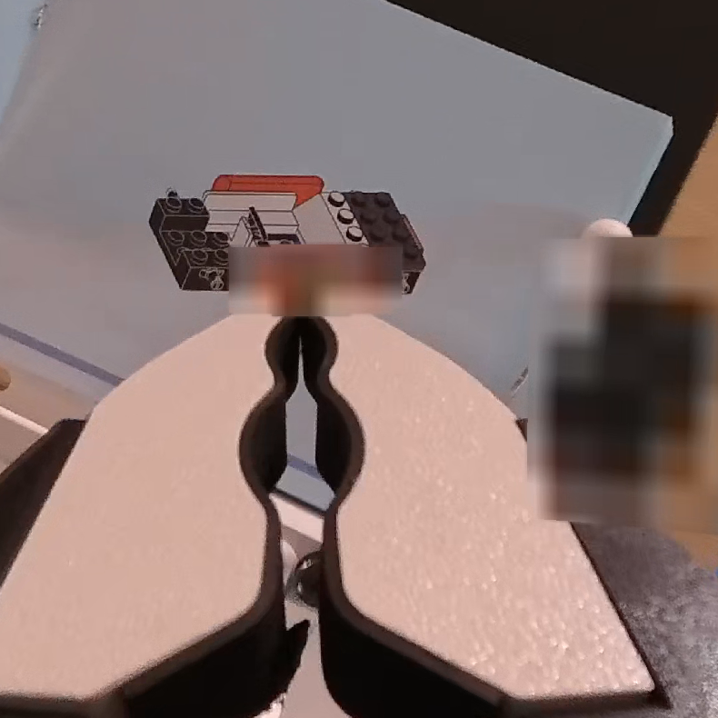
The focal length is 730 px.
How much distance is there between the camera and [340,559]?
77 mm

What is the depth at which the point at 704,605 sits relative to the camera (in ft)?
0.25

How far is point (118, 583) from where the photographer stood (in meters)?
0.07

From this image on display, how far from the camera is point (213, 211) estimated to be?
0.16 m
